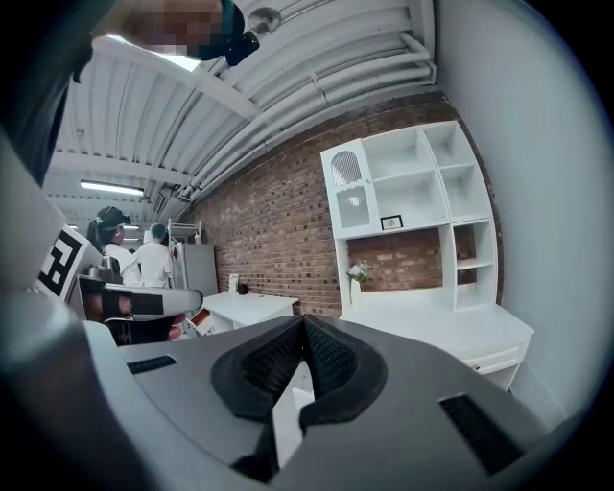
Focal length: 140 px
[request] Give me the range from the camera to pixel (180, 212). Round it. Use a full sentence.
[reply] The range from the camera to pixel (180, 212) is 275 cm.
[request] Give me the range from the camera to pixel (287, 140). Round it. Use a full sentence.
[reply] The range from the camera to pixel (287, 140) is 145 cm.
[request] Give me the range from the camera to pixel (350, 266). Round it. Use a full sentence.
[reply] The range from the camera to pixel (350, 266) is 114 cm.
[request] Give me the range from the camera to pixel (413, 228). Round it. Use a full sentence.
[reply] The range from the camera to pixel (413, 228) is 70 cm.
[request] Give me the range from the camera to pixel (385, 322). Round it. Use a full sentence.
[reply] The range from the camera to pixel (385, 322) is 67 cm.
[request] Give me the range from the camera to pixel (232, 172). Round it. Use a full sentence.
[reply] The range from the camera to pixel (232, 172) is 188 cm.
